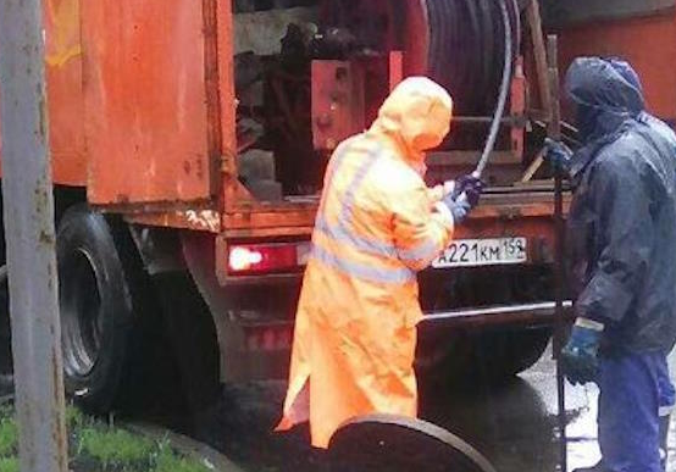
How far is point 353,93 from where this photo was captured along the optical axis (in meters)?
6.60

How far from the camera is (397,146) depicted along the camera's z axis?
4843 millimetres

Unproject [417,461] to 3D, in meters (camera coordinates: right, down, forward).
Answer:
(0.26, 0.73, 4.47)

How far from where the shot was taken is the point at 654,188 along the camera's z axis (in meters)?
4.57

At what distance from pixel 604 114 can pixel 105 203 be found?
2.36 metres

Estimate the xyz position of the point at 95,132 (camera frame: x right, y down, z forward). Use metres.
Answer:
(-1.06, -0.45, 6.09)

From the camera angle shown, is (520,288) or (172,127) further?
(520,288)

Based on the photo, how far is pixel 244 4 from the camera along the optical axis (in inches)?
289

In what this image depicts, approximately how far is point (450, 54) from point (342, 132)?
2.07ft

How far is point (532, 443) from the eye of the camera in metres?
6.34

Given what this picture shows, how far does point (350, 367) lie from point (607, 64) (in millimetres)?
1389

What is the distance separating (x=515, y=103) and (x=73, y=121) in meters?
2.07

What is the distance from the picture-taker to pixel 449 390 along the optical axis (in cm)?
738

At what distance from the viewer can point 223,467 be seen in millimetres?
5494

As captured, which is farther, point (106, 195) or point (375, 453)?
point (106, 195)

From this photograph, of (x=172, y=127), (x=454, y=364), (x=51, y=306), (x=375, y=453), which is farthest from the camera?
(x=454, y=364)

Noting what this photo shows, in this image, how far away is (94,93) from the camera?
238 inches

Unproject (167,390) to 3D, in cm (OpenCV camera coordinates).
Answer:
(-82, 74, 662)

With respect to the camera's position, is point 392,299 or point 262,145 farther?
point 262,145

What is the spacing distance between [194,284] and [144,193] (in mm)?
524

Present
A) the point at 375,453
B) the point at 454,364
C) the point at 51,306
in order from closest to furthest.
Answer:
the point at 51,306
the point at 375,453
the point at 454,364

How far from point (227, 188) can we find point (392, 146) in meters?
0.71

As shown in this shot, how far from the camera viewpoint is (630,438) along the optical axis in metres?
4.67
